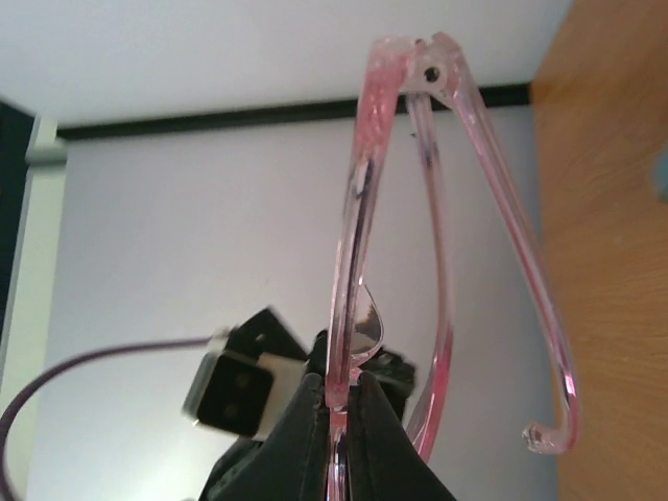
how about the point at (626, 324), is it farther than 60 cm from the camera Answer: No.
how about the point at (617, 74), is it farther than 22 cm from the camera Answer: Yes.
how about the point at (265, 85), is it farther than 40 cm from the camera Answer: Yes.
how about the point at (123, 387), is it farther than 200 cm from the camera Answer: No.
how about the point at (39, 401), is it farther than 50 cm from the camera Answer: Yes.
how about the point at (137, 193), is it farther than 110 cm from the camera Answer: No.
